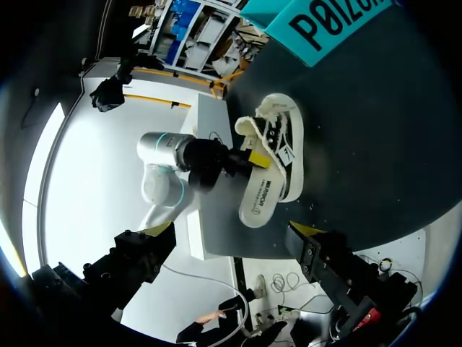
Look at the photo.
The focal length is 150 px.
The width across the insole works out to 0.060 metres.
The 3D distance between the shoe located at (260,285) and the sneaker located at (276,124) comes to 1.624 metres.
